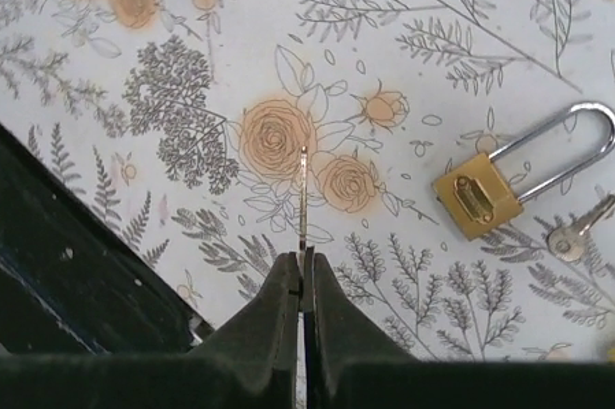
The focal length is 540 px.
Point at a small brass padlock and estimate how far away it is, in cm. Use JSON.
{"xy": [474, 190], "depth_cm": 22.2}
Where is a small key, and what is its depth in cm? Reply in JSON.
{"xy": [565, 241], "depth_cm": 22.4}
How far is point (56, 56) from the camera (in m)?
0.302
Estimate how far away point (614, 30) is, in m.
0.204
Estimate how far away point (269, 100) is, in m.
0.260
